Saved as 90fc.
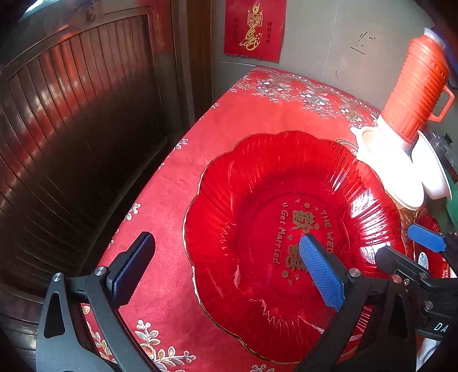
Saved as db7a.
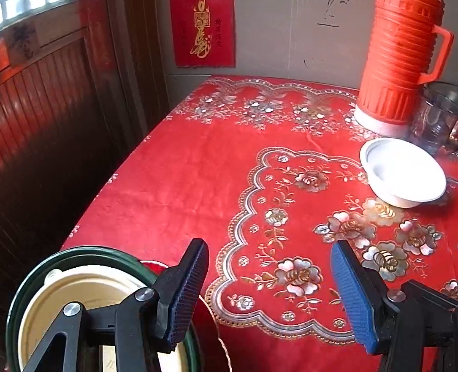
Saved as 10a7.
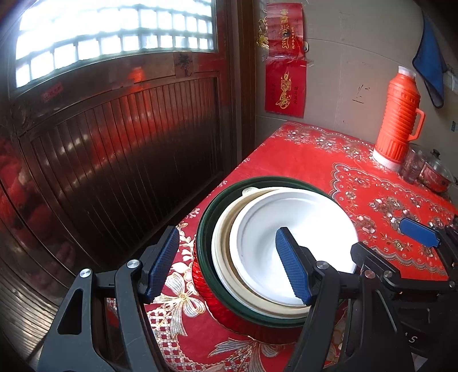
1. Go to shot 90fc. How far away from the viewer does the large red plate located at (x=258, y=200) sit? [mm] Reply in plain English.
The camera is 170 mm from the large red plate located at (x=258, y=200).
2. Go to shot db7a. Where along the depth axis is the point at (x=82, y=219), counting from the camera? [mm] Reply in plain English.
About 324 mm.
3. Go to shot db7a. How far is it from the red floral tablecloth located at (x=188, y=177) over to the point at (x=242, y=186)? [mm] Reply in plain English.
~80 mm
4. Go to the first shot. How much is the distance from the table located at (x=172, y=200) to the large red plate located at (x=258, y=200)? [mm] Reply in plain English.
Close to 85 mm.
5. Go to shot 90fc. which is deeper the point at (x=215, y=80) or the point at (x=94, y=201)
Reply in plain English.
It would be the point at (x=215, y=80).
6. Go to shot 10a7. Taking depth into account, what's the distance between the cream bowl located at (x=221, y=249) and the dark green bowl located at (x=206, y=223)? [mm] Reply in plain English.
roughly 31 mm
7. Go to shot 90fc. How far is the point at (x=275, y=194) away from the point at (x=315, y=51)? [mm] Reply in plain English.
I'd say 486 mm.
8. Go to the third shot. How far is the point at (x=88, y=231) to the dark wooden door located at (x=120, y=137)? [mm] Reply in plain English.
About 234 mm, straight-line.
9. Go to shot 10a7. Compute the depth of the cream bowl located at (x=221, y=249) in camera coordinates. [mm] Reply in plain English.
Close to 149 mm.
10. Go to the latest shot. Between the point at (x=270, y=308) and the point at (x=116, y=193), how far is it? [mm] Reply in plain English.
It comes to 406 mm.
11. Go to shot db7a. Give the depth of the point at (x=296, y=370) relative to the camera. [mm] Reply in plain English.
Approximately 178 mm.
